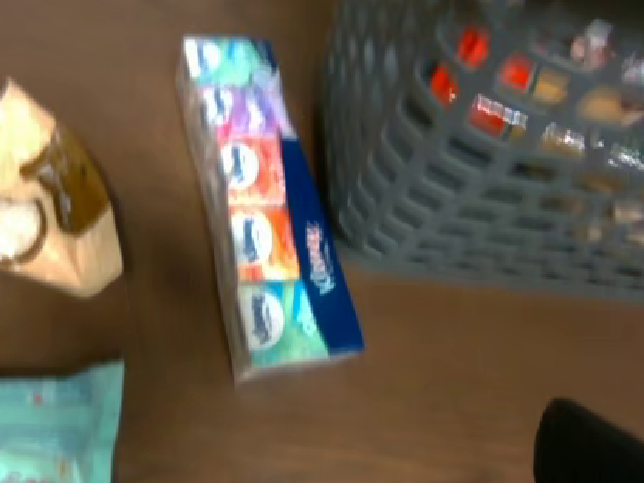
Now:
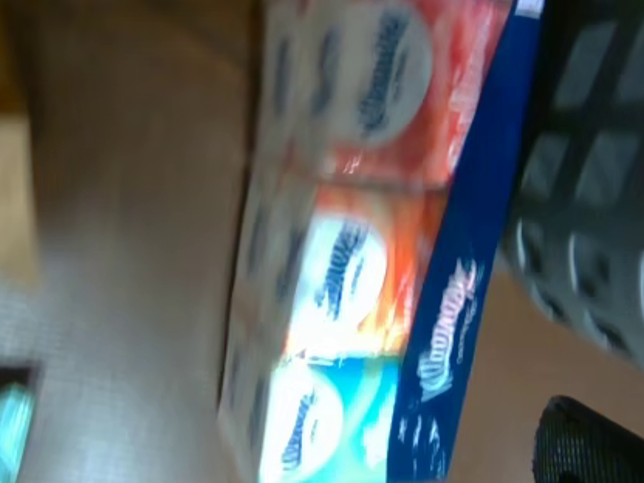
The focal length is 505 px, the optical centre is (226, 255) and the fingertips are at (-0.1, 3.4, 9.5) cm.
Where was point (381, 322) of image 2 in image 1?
[282, 260]
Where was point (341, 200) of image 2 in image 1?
[239, 209]
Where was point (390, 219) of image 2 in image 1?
[264, 214]
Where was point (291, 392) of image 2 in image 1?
[249, 297]
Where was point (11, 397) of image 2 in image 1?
[107, 367]
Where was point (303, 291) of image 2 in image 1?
[238, 251]
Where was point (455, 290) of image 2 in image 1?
[311, 237]
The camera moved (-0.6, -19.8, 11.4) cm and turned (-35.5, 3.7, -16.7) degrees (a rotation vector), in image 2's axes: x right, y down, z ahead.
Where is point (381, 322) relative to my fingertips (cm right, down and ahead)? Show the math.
In image 1: (282, 260)
Lens distortion: small
Corrected for the turn = (282, 260) rotated by (35.5, -3.7, 16.7) degrees = (305, -75)
Shift in y = -75 - 322 = -397 px
Pixels from centre = -75 - 255 = -330 px
Depth = (focal length * move down - pixels from centre * move ahead) / shift = (505 * (-19.8) - (-330) * 11.4) / (-397) = (-9999 - (-3762)) / (-397) = -6237 / (-397) = 15.7 cm
Right of the camera = (x - centre x) * depth / focal length = (381 - 226) * 15.7 / 505 = 4.8 cm
Down from the camera = (y - centre y) * depth / focal length = (322 - 255) * 15.7 / 505 = 2.1 cm
Offset = (right, down, depth) - fingertips = (4.8, 2.1, 15.7) - (-0.1, 3.4, 9.5) = (4.9, -1.3, 6.2) cm
If I closed now, would that point be between the fingertips? no
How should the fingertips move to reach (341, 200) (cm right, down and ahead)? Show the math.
In image 1: (239, 209)
Lens distortion: small
Corrected for the turn = (239, 209) rotated by (35.5, -3.7, 16.7) degrees = (277, -170)
Shift in y = -170 - 200 = -370 px
Pixels from centre = -170 - 255 = -425 px
Depth = (focal length * move down - pixels from centre * move ahead) / shift = (505 * (-19.8) - (-425) * 11.4) / (-370) = (-9999 - (-4845)) / (-370) = -5154 / (-370) = 13.9 cm
Right of the camera = (x - centre x) * depth / focal length = (341 - 226) * 13.9 / 505 = 3.2 cm
Down from the camera = (y - centre y) * depth / focal length = (200 - 255) * 13.9 / 505 = -1.5 cm
Offset = (right, down, depth) - fingertips = (3.2, -1.5, 13.9) - (-0.1, 3.4, 9.5) = (3.3, -4.9, 4.4) cm
If I closed now, would that point be between the fingertips? no
